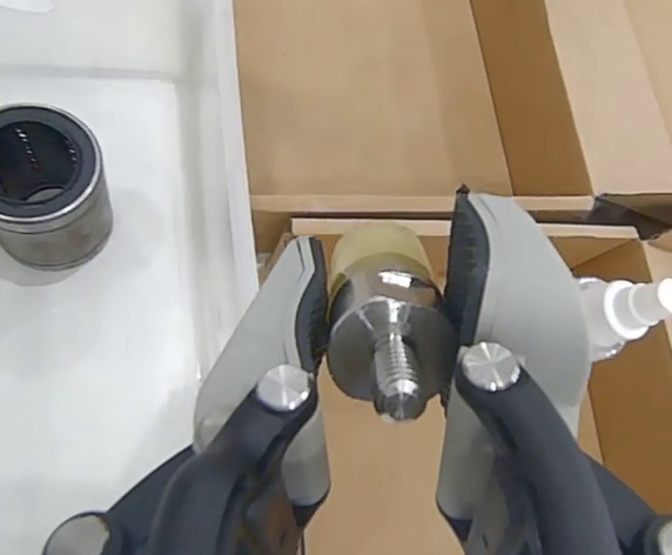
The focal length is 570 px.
Operator: Please tell me the depth of the white bottle at (x=620, y=314) as seen from the camera.
Robot: roughly 23.0 cm
Operator: In terms of distance from the camera, does the point at (x=75, y=243) exceed the point at (x=369, y=166)?
Robot: no
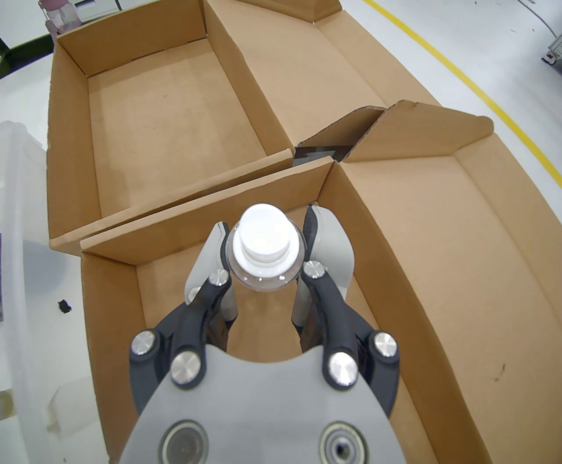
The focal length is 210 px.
Operator: Please tell me the depth of the point at (x=102, y=306) as seen from the camera.
Robot: roughly 15.2 cm
Operator: In terms of distance from the camera, does the point at (x=88, y=343) exceed the point at (x=380, y=21)?
Robot: no
